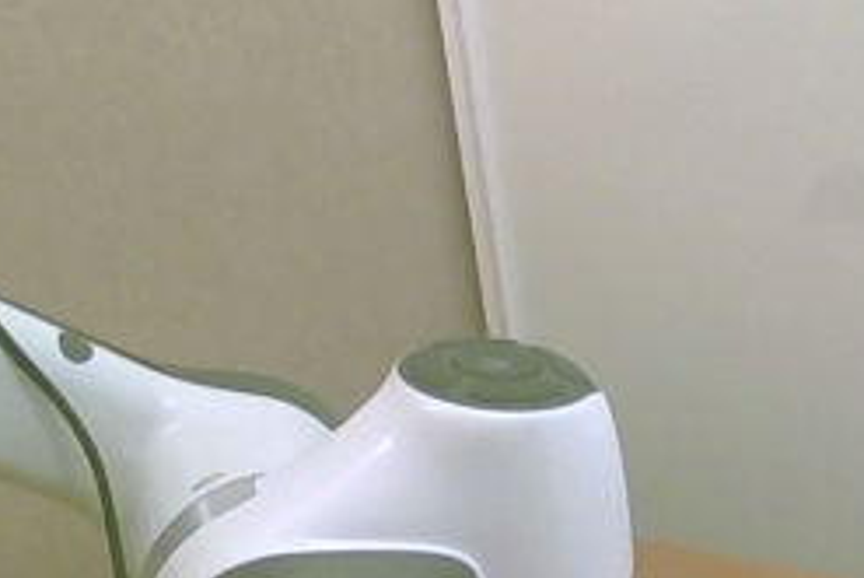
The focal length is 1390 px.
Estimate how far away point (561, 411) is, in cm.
46.6
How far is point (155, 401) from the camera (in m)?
0.531
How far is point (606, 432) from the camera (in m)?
0.483
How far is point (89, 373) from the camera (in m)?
0.513
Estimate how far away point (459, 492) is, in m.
0.458
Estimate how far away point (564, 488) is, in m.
0.468
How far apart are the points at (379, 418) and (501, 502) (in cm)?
5.0
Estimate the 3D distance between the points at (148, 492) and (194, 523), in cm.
5.6
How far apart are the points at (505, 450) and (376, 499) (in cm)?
4.5
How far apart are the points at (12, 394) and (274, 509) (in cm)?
11.7
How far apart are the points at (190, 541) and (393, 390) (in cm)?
8.3
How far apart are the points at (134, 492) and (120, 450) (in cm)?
1.7
